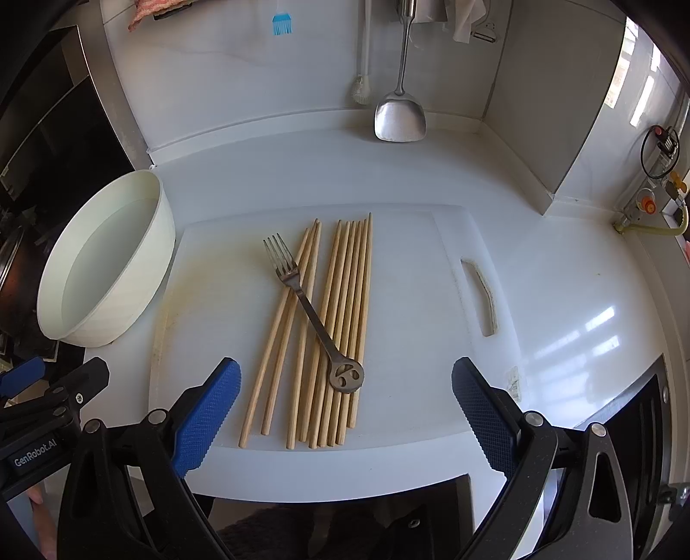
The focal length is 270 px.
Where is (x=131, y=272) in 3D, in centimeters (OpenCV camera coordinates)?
(-22.9, -2.3, 21.2)

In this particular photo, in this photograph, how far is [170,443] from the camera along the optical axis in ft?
0.188

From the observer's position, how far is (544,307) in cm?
26.8

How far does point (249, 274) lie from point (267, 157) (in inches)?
9.93

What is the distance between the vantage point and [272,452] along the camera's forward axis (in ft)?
0.635

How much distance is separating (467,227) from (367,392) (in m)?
0.240

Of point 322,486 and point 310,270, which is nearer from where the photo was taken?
point 322,486

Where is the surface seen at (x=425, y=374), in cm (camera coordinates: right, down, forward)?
(7.1, 7.3, 22.6)

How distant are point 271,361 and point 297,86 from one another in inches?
18.38

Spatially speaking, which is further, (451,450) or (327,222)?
(327,222)

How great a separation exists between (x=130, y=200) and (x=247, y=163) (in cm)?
22.7

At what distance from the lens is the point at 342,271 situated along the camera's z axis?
10.59 inches

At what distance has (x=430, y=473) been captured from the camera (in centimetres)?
18.5

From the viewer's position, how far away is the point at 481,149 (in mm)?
434

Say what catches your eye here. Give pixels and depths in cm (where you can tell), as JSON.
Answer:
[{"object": "white cutting board", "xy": [413, 301], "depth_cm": 26.1}, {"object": "white brush", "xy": [361, 90], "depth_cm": 37.9}, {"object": "metal fork", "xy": [311, 310], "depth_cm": 24.1}, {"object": "metal spatula", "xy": [398, 116], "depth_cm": 37.4}, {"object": "blue brush", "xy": [281, 23]}, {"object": "cream round basin", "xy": [108, 258]}]

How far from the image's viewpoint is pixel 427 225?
309 millimetres

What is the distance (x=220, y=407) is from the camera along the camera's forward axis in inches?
3.46
